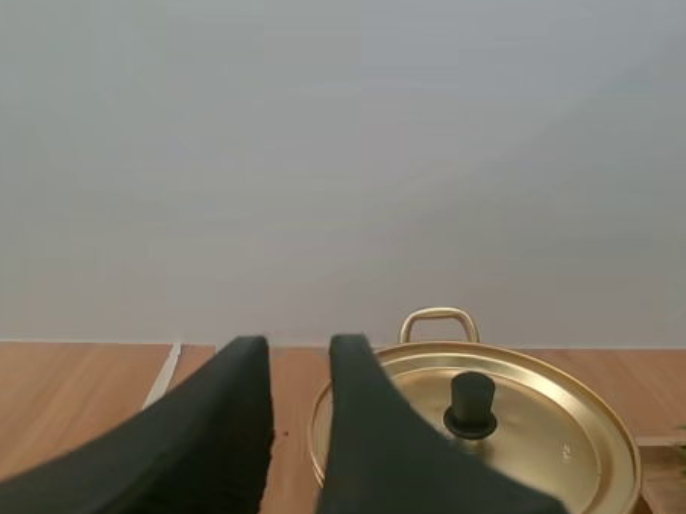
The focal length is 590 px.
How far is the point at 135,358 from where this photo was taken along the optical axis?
0.52 m

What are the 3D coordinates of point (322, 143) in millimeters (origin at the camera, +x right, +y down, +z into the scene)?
(-16, -89, 459)

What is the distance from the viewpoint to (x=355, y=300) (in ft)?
1.69

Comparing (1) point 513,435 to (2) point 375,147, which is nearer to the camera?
(1) point 513,435

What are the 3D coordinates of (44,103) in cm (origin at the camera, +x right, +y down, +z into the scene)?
(-22.6, -11.7, 45.2)

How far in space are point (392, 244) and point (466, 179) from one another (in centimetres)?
8.2

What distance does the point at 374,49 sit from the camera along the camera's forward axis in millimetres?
428

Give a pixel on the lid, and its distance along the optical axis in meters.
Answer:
[545, 423], 0.319 meters

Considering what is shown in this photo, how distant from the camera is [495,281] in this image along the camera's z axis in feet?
1.66

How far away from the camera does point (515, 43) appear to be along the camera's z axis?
0.42m

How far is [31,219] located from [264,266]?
0.636 ft

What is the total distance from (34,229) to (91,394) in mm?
146

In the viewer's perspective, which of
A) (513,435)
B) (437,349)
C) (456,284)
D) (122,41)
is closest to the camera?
(513,435)

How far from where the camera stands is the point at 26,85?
44.7 cm

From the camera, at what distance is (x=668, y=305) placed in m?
0.51

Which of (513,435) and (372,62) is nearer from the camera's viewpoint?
(513,435)

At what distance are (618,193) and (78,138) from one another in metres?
0.43

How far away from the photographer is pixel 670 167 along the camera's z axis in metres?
0.46
